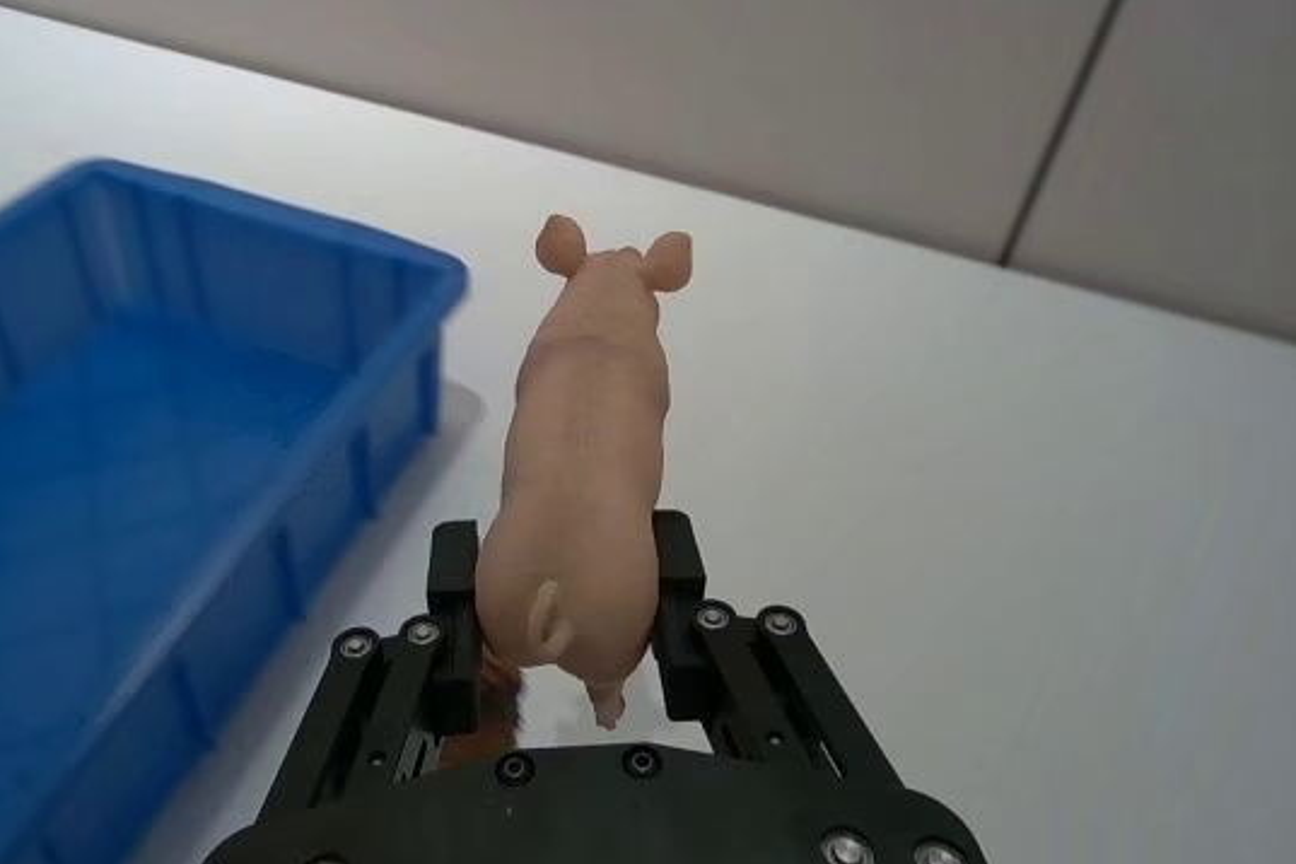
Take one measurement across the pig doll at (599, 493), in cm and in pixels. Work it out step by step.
Real size ≈ 2.8 cm
Edge pixels: (501, 483), (657, 499)
Apparent size = sqrt((657 - 501)^2 + (499 - 483)^2) = 157 px
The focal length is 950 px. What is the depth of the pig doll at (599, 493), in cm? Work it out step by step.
Depth = focal length * real size / apparent size = 950 * 2.8 / 157 = 16.9 cm
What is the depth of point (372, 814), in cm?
10.7
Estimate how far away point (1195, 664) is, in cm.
31.5
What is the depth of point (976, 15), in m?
0.442
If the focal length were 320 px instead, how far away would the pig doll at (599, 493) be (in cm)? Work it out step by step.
Depth = focal length * real size / apparent size = 320 * 2.8 / 157 = 5.7 cm
